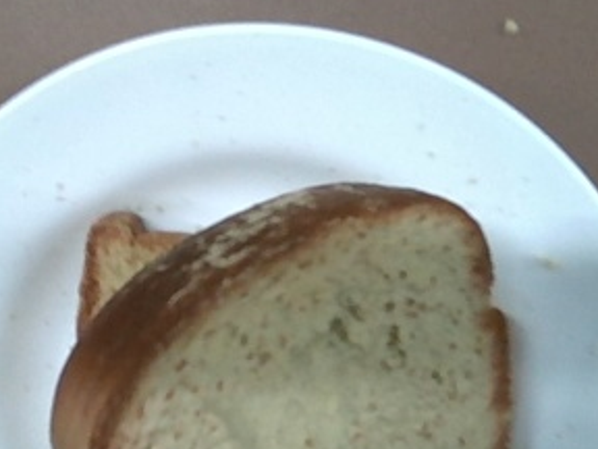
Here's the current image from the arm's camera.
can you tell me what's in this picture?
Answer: it's a close-up of slices of bread with brown crusts on a white plate, with a brown surface behind it and a few crumbs around.
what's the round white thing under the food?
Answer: that's a plate.
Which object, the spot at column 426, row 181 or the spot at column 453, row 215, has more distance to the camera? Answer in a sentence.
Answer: The more distant is the spot at column 426, row 181.
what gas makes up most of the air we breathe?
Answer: it's mostly nitrogen.
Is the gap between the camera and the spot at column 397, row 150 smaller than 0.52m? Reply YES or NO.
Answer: YES
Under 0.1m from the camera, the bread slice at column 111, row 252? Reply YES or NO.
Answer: NO
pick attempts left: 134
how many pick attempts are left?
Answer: there are 134 pick attempts left.
